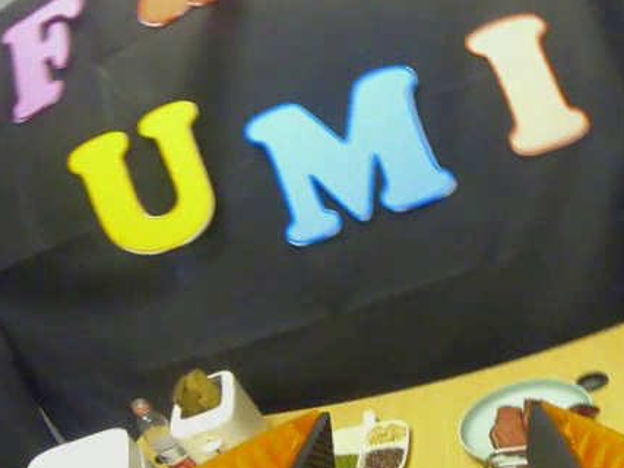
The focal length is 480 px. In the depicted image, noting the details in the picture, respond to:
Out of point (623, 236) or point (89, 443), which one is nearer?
point (89, 443)

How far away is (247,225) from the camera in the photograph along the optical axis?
37.87 inches

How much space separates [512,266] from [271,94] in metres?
0.628

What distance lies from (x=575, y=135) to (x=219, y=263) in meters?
0.790

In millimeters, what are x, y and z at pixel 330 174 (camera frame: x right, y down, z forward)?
(36, -133, 923)

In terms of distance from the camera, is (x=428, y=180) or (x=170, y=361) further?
(x=170, y=361)

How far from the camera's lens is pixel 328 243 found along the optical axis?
3.106ft

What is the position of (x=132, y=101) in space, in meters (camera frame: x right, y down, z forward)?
(-0.409, -0.318, 0.945)

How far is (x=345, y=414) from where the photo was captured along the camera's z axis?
2.795 ft

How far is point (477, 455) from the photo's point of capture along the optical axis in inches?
21.87

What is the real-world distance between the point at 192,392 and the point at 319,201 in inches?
18.90

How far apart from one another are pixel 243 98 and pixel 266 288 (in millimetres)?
445

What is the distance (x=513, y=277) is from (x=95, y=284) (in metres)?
0.918

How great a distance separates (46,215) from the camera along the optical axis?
99.4cm

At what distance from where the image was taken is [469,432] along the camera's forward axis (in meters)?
0.613

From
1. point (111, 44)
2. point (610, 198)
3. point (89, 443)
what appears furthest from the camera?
point (111, 44)

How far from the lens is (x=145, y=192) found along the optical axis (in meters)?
0.961

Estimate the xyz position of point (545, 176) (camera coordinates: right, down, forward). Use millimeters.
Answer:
(454, -129, 825)

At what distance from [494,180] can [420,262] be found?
0.783 ft

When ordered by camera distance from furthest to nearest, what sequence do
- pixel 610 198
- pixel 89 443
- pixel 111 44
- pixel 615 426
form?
pixel 111 44, pixel 610 198, pixel 89 443, pixel 615 426

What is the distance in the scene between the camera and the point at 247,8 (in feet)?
2.940

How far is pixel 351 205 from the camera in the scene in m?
0.927
